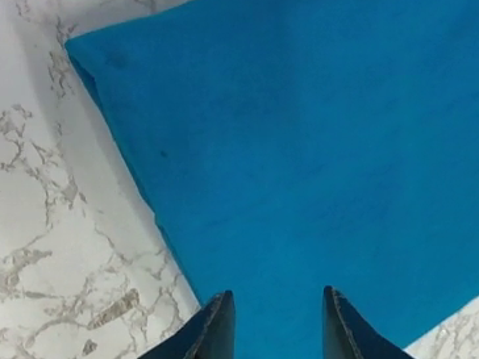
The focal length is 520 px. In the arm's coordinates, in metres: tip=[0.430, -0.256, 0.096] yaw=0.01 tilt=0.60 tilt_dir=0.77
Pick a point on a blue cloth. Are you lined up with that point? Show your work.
Blue cloth: at (359, 120)
Going straight down, the gripper lands at: (204, 217)
Offset right in the image ≈ 0.069 m
Offset up in the image ≈ 0.029 m
Image right, in the arm's axes = (cos(yaw), sin(yaw)) = (cos(0.01), sin(0.01)) = (1.000, 0.010)
Image up, in the arm's axes = (-sin(yaw), cos(yaw)) = (-0.010, 1.000)
Move = offset right × image right + offset up × image up = 0.069 × (1.000, 0.010) + 0.029 × (-0.010, 1.000) = (0.069, 0.030) m
New position = tip + move = (0.430, -0.256) + (0.069, 0.030) = (0.499, -0.226) m
Length of the move = √(0.069² + 0.030²) = 0.075 m
Lined up (within 0.02 m)? 0.075 ≥ 0.02, so no
